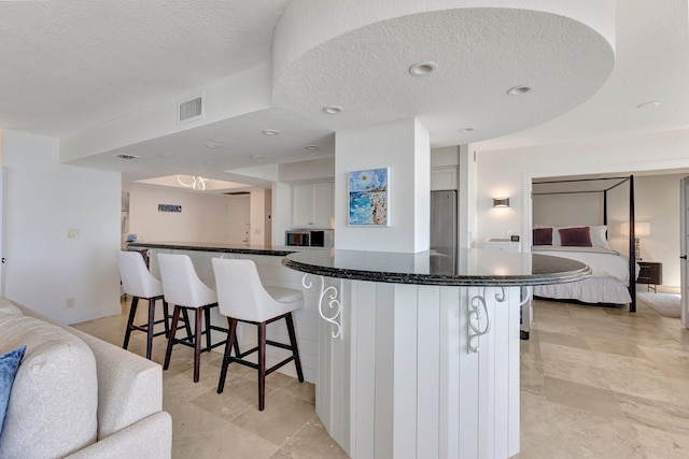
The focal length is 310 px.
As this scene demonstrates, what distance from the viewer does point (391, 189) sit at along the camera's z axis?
86.9 inches

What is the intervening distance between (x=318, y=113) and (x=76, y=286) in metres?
4.01

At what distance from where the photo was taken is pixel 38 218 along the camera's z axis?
3596mm

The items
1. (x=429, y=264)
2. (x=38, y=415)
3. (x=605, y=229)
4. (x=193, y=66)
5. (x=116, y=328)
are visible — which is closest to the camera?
(x=38, y=415)

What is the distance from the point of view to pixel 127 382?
1.05 m

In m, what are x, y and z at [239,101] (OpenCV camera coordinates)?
(-0.73, -0.89, 2.15)

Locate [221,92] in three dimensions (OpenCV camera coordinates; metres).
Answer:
(-0.90, -1.00, 2.26)

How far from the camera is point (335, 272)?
1277 millimetres

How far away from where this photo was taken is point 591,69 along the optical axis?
142 centimetres

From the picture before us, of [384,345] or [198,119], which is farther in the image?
[198,119]

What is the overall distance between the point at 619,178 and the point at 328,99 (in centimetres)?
661

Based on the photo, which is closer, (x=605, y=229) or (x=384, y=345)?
(x=384, y=345)

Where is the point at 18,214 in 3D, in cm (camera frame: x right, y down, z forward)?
(-364, -17, 345)

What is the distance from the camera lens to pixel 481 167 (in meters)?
4.83

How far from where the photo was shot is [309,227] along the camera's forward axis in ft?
18.0

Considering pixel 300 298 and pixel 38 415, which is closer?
pixel 38 415

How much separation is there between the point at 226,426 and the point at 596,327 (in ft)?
13.9

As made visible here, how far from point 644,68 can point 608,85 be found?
0.28 m

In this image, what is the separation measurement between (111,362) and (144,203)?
23.8 feet

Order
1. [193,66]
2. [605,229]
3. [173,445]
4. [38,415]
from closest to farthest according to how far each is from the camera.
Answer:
[38,415], [173,445], [193,66], [605,229]

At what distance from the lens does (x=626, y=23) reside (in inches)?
69.7

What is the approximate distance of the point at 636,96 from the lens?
2.77 meters

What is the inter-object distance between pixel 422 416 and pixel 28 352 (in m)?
1.55
